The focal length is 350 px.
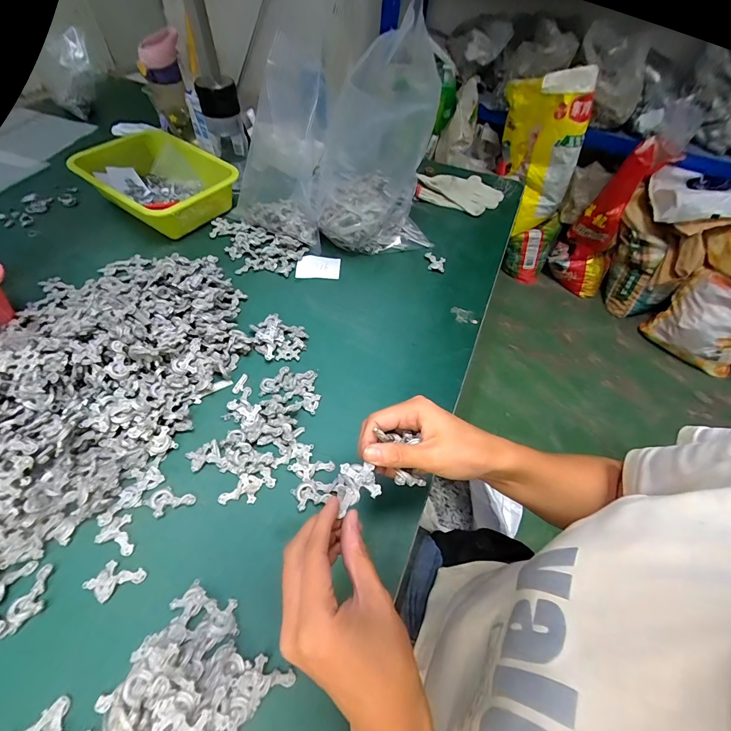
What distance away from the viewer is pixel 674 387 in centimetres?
139.6

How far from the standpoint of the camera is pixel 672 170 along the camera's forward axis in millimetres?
1480

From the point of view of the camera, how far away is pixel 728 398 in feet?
4.496

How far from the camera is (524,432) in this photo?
126.3cm

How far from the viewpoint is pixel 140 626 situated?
31.8cm

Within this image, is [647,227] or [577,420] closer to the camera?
[577,420]

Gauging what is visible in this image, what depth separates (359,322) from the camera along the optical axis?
552mm

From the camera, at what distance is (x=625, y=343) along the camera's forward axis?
1.519 meters

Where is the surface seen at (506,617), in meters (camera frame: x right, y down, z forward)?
(0.094, 0.168, 0.232)

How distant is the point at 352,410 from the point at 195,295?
282mm

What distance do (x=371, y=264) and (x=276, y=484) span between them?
40.9 centimetres

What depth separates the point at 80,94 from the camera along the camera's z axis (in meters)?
0.908

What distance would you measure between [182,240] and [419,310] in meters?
0.454

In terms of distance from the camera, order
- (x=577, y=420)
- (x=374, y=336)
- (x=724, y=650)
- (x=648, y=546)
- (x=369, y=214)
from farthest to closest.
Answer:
(x=577, y=420), (x=369, y=214), (x=374, y=336), (x=648, y=546), (x=724, y=650)

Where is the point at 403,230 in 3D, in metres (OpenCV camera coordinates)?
(0.071, -0.254, 0.654)

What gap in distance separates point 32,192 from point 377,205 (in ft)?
2.256

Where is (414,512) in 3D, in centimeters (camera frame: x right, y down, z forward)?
(5.5, 16.4, 39.0)

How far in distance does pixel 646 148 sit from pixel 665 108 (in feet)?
0.730

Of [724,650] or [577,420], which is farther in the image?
[577,420]

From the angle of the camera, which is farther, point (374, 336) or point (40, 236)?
point (40, 236)

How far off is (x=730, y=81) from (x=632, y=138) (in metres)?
0.409

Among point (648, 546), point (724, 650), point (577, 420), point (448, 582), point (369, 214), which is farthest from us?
point (577, 420)

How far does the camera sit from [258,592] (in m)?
0.337
